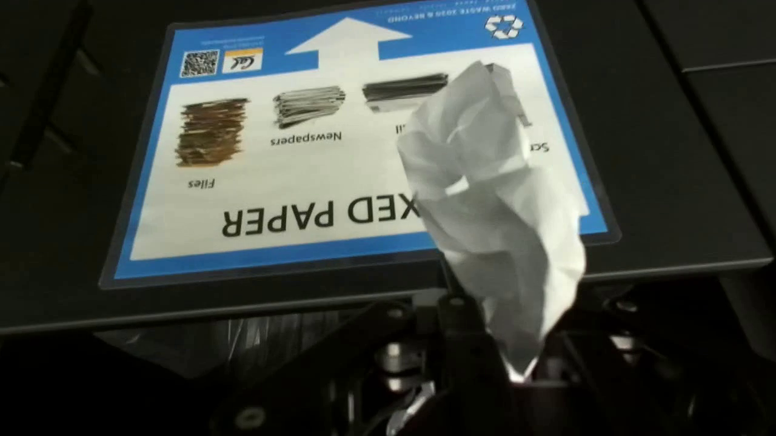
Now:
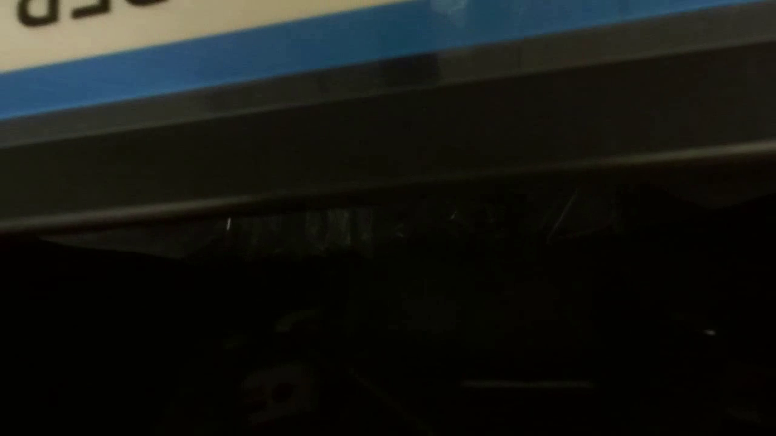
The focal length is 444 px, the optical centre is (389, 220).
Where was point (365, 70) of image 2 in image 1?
[354, 258]
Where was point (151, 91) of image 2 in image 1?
[272, 263]
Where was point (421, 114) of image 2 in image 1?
[374, 274]
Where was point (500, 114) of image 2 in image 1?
[400, 275]
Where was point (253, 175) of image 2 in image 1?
[311, 295]
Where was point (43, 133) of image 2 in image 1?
[224, 277]
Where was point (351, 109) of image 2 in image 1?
[349, 272]
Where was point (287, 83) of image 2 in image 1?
[325, 262]
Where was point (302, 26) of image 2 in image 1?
[332, 243]
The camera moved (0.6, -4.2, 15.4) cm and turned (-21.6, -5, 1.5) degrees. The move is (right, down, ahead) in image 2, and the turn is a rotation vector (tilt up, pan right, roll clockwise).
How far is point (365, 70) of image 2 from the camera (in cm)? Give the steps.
Match in image 1: (354, 258)
Lens distortion: small
Without the rotation = (354, 258) rotated by (21.6, 5, -1.5) degrees = (391, 87)
Shift in x = 391 - 365 = 26 px
Pixels from centre = 391 - 389 = 2 px
Depth = (focal length · move right - pixels from centre · move ahead) / shift = (444 · 0.6 - 2 · 15.4) / 26 = (266.4 - 30.8) / 26 = 235.6 / 26 = 9.1 cm
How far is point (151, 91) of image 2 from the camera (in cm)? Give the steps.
Match in image 1: (272, 263)
Lens distortion: small
Without the rotation = (272, 263) rotated by (21.6, 5, -1.5) degrees = (309, 95)
Shift in x = 309 - 151 = 158 px
Pixels from centre = 309 - 389 = -80 px
Depth = (focal length · move right - pixels from centre · move ahead) / shift = (444 · 0.6 - (-80) · 15.4) / 158 = (266.4 - (-1232)) / 158 = 1498.4 / 158 = 9.5 cm
